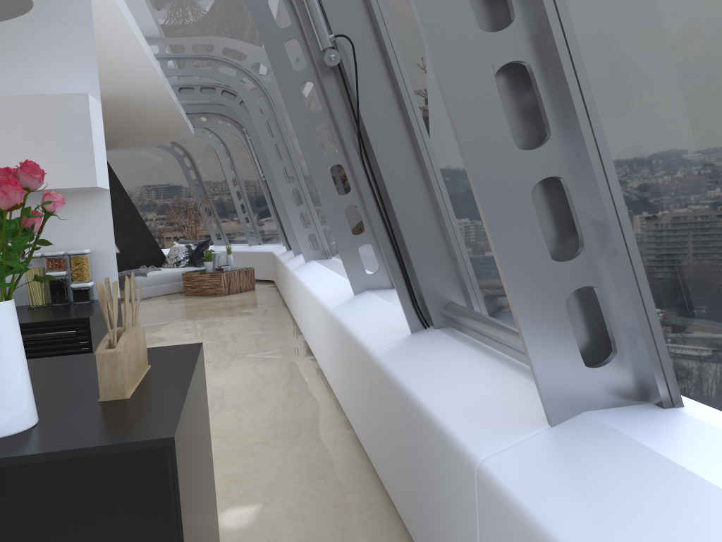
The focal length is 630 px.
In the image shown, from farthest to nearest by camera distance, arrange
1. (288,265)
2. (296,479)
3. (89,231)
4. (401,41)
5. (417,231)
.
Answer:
(288,265)
(89,231)
(296,479)
(417,231)
(401,41)

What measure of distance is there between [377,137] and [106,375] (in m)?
1.63

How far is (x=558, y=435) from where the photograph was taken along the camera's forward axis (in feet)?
5.15

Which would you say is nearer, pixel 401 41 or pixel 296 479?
pixel 401 41

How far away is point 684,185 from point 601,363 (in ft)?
1.85

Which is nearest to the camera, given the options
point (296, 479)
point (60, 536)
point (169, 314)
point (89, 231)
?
point (60, 536)

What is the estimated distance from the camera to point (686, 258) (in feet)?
4.44

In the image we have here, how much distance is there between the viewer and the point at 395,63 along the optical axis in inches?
106

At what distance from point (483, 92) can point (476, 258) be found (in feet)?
3.97

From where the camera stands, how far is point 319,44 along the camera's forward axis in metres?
2.65

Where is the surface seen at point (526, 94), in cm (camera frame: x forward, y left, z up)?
(162, -43, 46)

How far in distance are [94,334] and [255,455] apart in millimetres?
1066

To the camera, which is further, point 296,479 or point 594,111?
point 296,479

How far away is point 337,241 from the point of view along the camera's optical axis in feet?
14.4

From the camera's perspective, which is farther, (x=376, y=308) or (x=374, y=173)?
(x=376, y=308)

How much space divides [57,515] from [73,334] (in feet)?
5.48

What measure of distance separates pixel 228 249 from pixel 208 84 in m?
3.43

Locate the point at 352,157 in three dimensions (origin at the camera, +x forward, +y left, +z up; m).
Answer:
(2.83, 0.04, 0.52)

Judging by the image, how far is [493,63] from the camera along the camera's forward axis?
1515 mm

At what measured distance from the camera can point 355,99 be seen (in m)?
2.74

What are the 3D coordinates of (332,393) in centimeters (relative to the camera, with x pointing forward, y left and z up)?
(452, 21, -88)

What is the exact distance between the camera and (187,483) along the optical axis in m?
1.43

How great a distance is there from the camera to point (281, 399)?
175 inches
